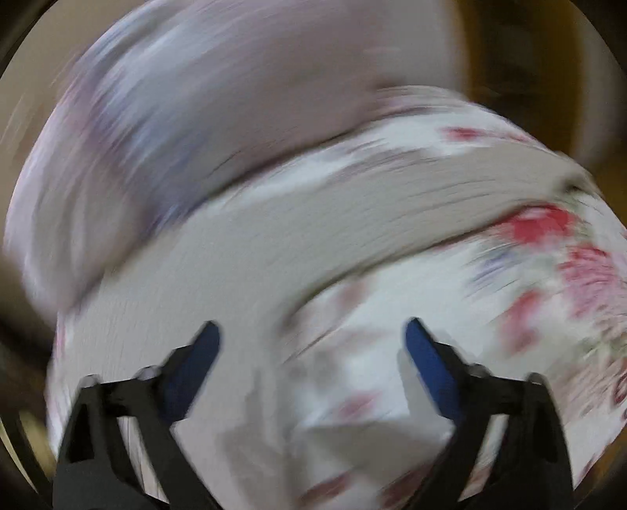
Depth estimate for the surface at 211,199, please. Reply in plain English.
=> From the viewpoint of this photo, the surface at 211,199 is 33.8 cm away.
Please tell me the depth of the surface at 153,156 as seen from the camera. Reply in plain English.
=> The camera sees the surface at 153,156 at a depth of 28.2 cm.
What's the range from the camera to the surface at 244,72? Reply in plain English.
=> The camera is separated from the surface at 244,72 by 22.9 cm.
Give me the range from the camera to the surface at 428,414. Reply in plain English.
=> The camera is separated from the surface at 428,414 by 11.2 cm.
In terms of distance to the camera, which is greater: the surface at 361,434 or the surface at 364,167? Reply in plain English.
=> Of the surface at 361,434 and the surface at 364,167, the more remote from the camera is the surface at 364,167.
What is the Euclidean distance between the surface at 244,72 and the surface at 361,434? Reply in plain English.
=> The estimated distance from the surface at 361,434 to the surface at 244,72 is 38.3 cm.
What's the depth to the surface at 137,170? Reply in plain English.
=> The camera is separated from the surface at 137,170 by 28.8 cm.
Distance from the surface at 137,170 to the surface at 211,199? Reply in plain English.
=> Taking depth into account, the surface at 211,199 and the surface at 137,170 are 14.2 cm apart.
